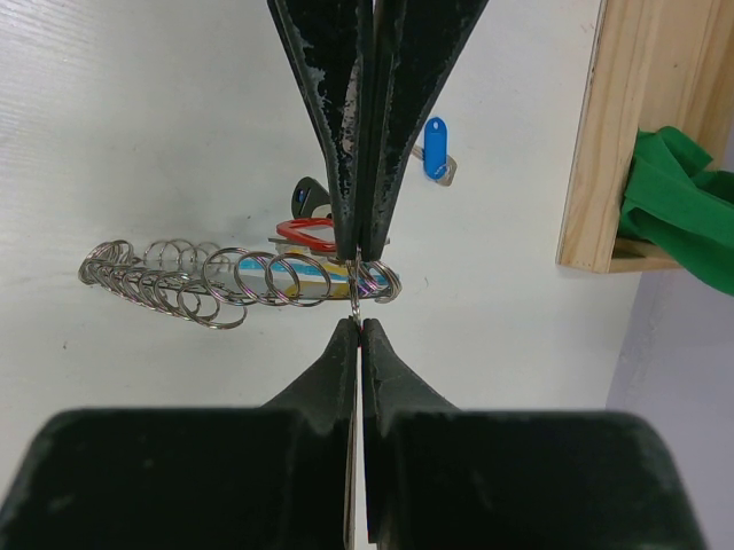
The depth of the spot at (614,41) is 42.9 cm.
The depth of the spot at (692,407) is 57.5 cm.
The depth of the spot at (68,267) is 24.4 cm.
